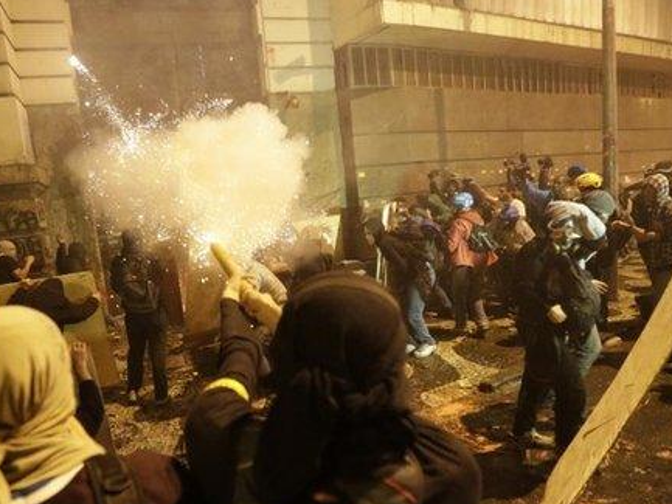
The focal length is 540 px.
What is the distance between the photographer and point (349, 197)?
446 inches

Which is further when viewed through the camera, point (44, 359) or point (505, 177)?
point (505, 177)

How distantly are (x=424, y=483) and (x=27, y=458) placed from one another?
3.45 feet

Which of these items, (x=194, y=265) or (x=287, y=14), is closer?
(x=194, y=265)

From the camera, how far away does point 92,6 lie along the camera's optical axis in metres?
9.42

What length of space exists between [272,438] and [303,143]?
965 centimetres

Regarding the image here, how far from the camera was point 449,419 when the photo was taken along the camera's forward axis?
507 cm

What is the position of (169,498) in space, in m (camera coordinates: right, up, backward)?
(-0.47, -0.70, -1.51)

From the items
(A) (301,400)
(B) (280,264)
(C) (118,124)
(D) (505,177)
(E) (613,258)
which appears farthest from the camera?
(D) (505,177)

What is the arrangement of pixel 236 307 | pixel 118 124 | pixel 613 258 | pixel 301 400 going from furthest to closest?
pixel 118 124, pixel 613 258, pixel 236 307, pixel 301 400

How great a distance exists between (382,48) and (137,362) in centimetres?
831

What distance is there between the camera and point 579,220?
417 centimetres

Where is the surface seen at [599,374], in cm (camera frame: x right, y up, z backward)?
(274, -128, -585)

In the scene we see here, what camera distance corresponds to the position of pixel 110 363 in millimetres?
5772

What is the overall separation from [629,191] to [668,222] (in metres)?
4.79

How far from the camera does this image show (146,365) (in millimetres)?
7078

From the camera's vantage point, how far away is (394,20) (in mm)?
10051

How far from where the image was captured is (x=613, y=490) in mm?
3836

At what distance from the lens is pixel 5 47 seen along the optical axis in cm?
785

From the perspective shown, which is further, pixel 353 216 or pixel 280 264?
pixel 353 216

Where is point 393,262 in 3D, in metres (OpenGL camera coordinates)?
(0.72, -0.14, -6.94)

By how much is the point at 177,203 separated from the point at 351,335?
8.74 metres

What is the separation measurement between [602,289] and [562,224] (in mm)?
678
